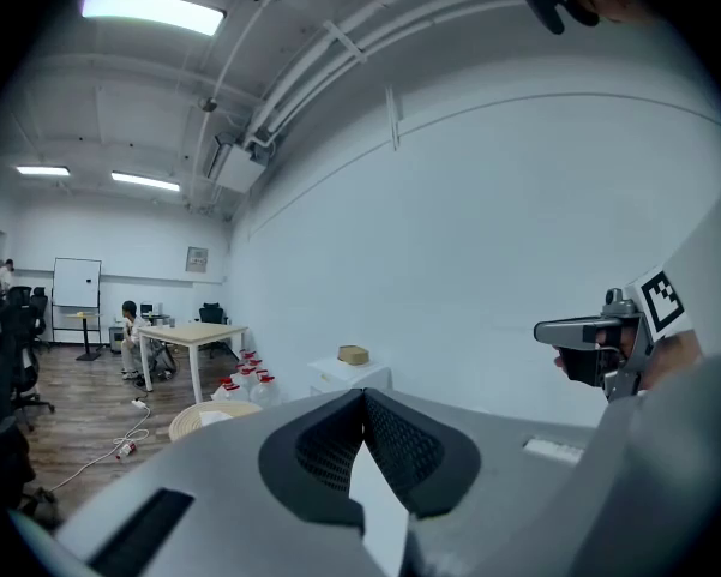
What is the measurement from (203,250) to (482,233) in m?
4.85

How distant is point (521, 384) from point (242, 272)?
3378 mm

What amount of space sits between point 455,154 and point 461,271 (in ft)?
1.97

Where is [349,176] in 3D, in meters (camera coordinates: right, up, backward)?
(-0.080, 0.808, -1.201)

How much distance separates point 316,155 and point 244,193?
2.43 meters

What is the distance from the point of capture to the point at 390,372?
2.818 ft

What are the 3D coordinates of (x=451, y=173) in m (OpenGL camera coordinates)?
(0.432, 0.557, -0.735)

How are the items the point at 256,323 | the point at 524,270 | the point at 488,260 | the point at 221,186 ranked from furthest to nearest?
1. the point at 221,186
2. the point at 256,323
3. the point at 488,260
4. the point at 524,270

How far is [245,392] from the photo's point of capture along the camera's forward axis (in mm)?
1208

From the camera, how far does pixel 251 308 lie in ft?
7.39

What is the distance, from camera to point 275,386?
4.453 feet

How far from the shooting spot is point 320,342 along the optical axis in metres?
1.24

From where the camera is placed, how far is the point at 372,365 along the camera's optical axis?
82.3 centimetres

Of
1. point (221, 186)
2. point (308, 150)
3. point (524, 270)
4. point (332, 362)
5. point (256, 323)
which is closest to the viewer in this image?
point (524, 270)

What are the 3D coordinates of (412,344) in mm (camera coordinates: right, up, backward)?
(241, -264, -805)

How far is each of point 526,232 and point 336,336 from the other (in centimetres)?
112.0

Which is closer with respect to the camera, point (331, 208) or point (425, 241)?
point (425, 241)

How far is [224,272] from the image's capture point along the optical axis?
362.4 cm

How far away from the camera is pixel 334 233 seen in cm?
124.1

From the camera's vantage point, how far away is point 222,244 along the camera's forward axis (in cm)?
363.0

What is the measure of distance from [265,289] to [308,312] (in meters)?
0.93

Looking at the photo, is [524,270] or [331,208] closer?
[524,270]

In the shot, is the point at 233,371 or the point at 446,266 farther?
the point at 233,371
